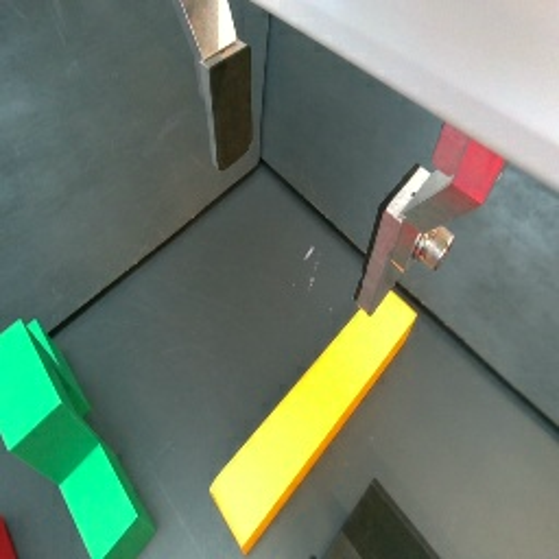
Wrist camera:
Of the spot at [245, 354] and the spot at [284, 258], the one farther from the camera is the spot at [284, 258].
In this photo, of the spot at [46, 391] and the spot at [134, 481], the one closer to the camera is the spot at [46, 391].
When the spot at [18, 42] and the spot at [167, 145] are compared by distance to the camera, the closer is the spot at [18, 42].
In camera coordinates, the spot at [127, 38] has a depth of 31.4 centimetres.
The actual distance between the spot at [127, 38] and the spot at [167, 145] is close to 8.0 centimetres.
